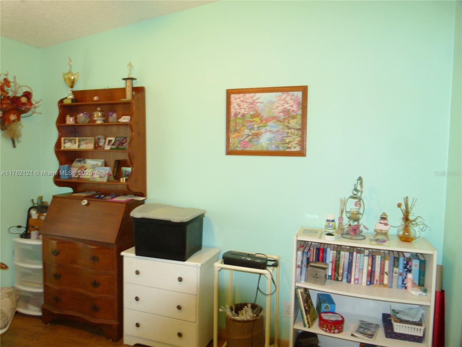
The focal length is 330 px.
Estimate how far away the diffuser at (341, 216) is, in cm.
218.0
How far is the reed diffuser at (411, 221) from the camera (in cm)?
202.1
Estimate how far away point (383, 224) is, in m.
2.04
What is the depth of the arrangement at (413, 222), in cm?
202.1
